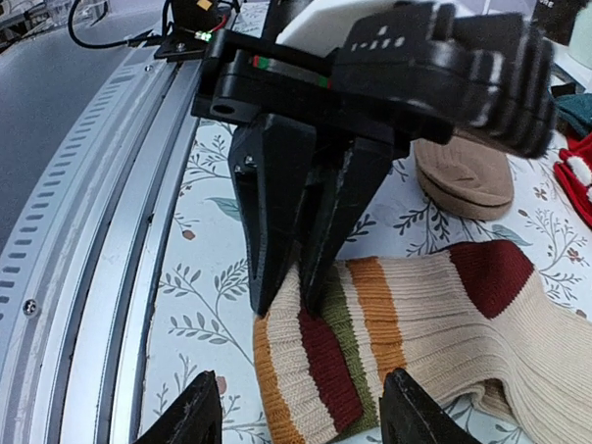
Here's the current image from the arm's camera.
Question: Which is further off, point (352, 156) or point (17, 191)?
Answer: point (17, 191)

Question: Tell me the distance between point (17, 191) and point (60, 196).
Answer: about 0.056 metres

Question: What's the camera depth reading for point (60, 196)?
Answer: about 0.201 metres

Question: How far is point (336, 395) to point (409, 192)?
Answer: about 0.140 metres

Question: Point (336, 395) is how far from the camera?
Answer: about 0.112 metres

Question: which one is more distant point (210, 279) or point (409, 192)
Answer: point (409, 192)

Question: Please report the distance between the lens and point (211, 184).
Answer: about 0.210 metres

